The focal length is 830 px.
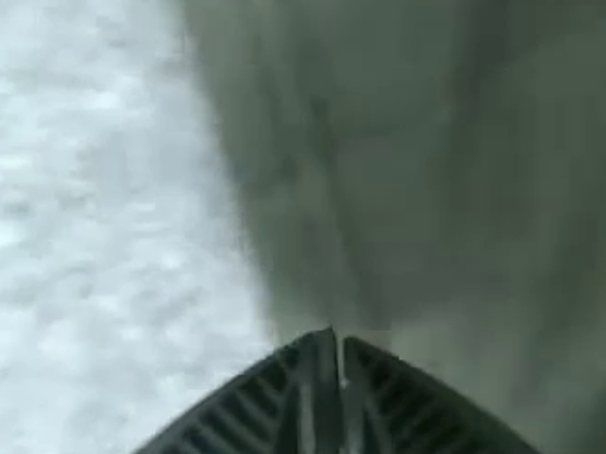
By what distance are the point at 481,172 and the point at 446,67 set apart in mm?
18

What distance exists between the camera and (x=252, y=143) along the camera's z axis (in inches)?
5.45

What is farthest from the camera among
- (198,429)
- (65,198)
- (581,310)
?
(65,198)

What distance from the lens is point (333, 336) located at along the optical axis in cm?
13.3

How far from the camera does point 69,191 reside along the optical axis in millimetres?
148

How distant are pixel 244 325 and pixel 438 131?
4.7 cm

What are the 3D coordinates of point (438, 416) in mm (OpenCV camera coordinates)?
(18, 25, 109)

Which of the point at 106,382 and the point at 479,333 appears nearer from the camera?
the point at 479,333

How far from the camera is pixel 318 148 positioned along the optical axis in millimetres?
139

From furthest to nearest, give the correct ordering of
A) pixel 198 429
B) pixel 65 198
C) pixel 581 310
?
pixel 65 198 → pixel 581 310 → pixel 198 429

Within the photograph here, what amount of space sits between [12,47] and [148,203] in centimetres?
3.4

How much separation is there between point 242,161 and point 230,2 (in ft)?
0.084

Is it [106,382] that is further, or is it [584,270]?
[106,382]

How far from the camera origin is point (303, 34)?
13.5 cm

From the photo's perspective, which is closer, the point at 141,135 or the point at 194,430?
the point at 194,430

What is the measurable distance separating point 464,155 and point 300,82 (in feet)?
0.097

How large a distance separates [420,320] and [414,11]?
0.050 m

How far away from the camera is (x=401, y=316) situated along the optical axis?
0.134 metres

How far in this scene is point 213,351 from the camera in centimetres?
14.7

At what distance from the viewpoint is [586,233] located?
0.413ft

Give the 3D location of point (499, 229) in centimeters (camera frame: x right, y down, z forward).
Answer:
(3.1, 0.0, 12.9)

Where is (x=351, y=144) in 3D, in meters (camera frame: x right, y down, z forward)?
(0.008, -0.014, 0.138)

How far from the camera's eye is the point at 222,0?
0.135 meters
